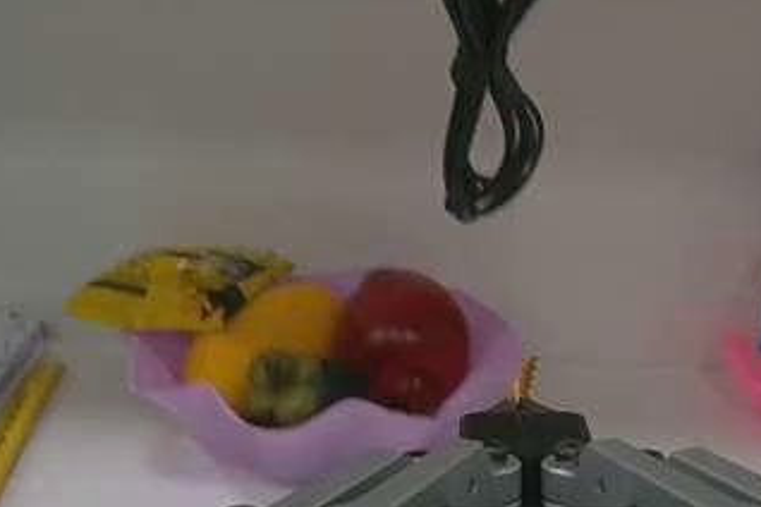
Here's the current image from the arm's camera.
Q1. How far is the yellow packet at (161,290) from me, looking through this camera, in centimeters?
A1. 52.6 cm

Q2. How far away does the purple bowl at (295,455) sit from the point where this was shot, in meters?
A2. 0.434 m

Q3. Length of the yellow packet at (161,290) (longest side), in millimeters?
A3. 100 mm

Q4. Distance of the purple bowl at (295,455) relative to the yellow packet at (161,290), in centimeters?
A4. 14.8 cm

